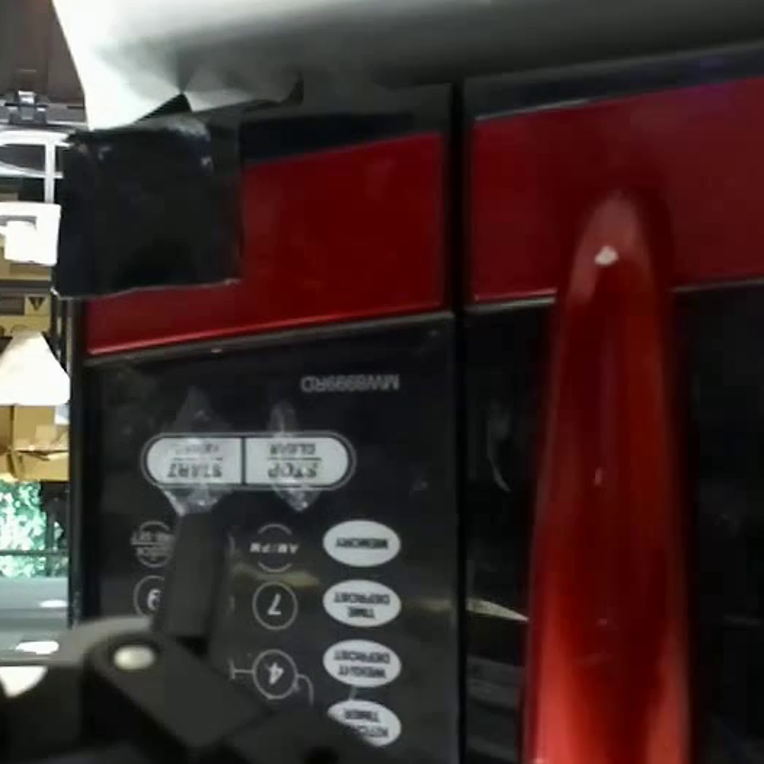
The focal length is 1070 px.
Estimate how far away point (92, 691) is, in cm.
11.2
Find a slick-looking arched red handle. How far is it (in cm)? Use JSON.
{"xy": [610, 507], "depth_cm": 17.2}
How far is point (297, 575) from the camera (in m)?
0.228
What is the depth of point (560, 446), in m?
0.179
